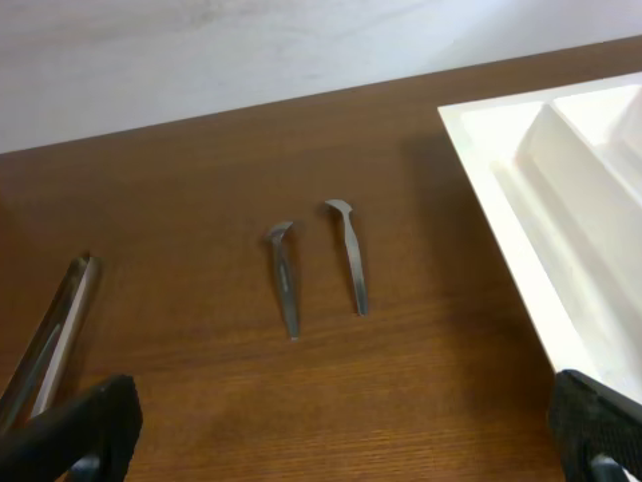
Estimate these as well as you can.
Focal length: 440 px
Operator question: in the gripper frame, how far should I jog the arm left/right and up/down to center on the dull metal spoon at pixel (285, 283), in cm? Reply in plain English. Shift 4.7 centimetres to the left and 10.0 centimetres down.
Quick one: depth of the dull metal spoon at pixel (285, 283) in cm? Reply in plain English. Roughly 32.9 centimetres from the viewpoint.
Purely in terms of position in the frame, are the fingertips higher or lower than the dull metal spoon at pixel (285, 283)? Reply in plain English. The fingertips are lower in the frame.
